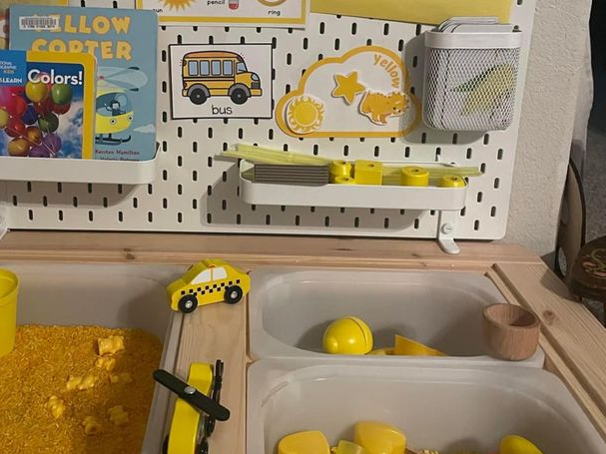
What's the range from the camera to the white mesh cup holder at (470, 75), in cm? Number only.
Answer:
96.9
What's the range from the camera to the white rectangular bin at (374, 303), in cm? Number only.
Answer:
100.4
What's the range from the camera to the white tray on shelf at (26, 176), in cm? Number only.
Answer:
100.0
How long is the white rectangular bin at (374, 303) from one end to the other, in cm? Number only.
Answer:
32.9
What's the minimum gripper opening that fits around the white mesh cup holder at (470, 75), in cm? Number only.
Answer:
12.4
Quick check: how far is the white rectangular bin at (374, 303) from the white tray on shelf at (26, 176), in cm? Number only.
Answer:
41.7
